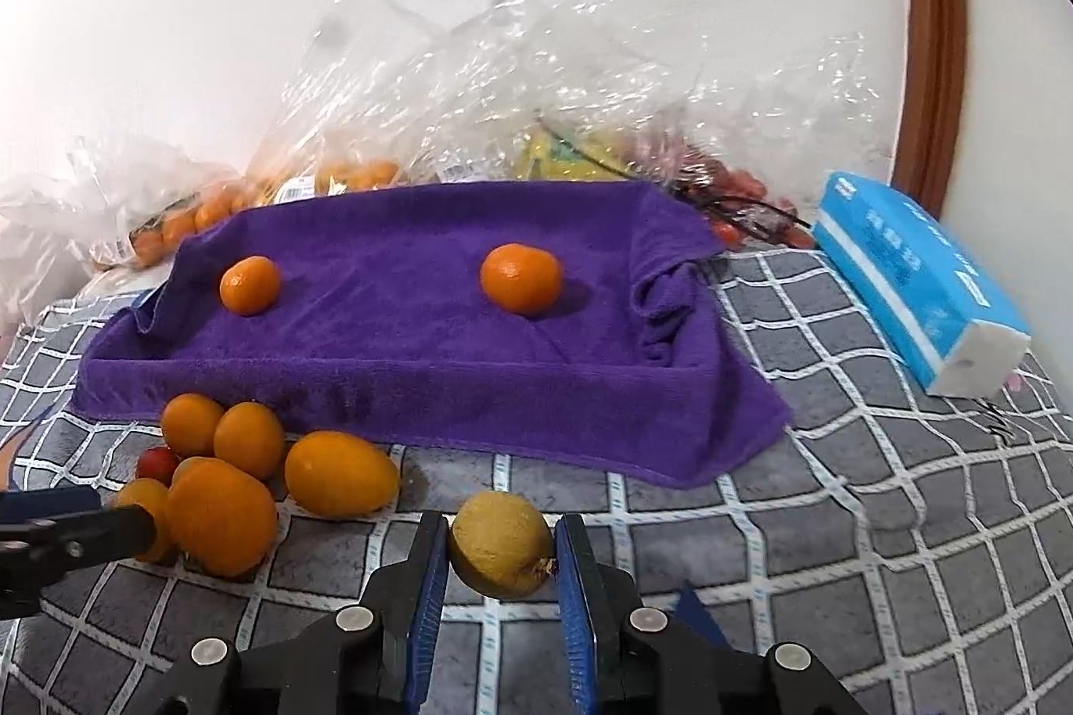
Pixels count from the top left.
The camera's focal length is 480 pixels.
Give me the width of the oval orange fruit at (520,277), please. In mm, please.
about 42 mm
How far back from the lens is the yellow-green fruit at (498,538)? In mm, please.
about 109 mm
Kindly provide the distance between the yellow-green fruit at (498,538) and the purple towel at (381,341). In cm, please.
about 16.1 cm
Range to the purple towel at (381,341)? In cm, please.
about 24.4 cm
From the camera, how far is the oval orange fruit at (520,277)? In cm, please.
about 23.0 cm
